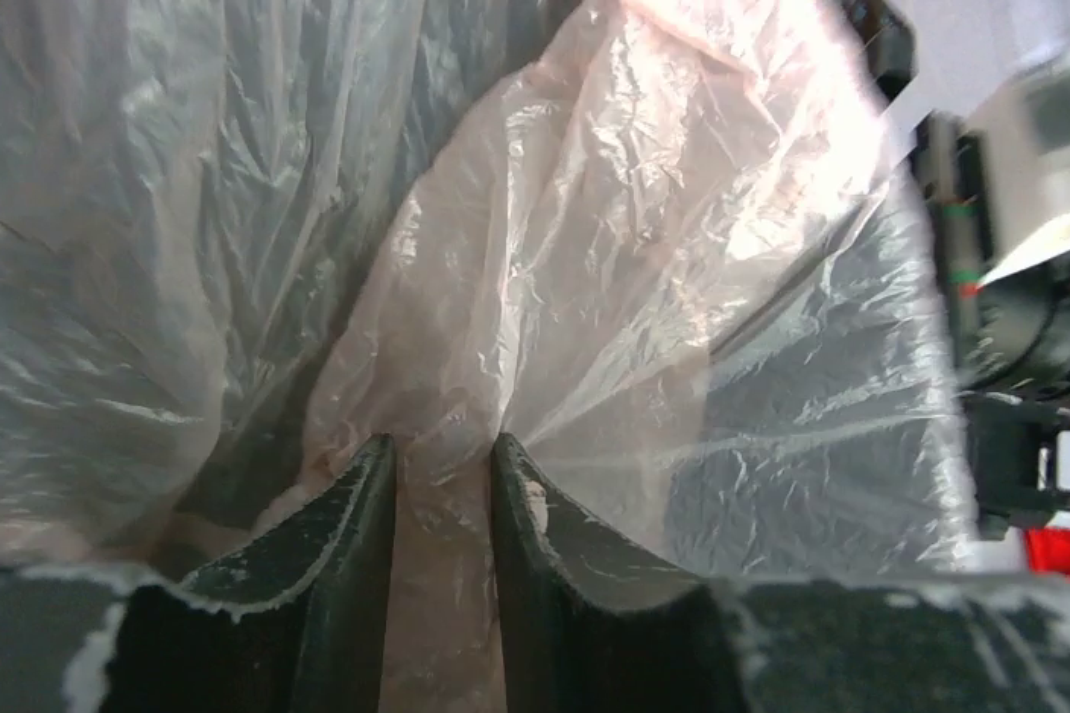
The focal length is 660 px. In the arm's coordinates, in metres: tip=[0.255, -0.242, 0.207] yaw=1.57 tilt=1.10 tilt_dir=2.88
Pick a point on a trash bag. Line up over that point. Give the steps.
Trash bag: pixel (579, 244)
Spot straight below the gripper: (440, 449)
Error right in the picture ≈ 0.036 m
Error up in the picture ≈ 0.051 m
Picture right, in the arm's axes = (cos(yaw), sin(yaw)) = (cos(1.57), sin(1.57)) = (0.001, 1.000)
Picture up, in the arm's axes = (-sin(yaw), cos(yaw)) = (-1.000, 0.001)
Move = error right * picture right + error up * picture up = 0.036 * (0.001, 1.000) + 0.051 * (-1.000, 0.001) = (-0.051, 0.036) m
Goal = tip + move = (0.255, -0.242) + (-0.051, 0.036) = (0.204, -0.206) m
Length of the move = sqrt((-0.051)^2 + 0.036^2) = 0.062 m
Lined up before the move (within 0.02 m)? 0.062 >= 0.02, so no
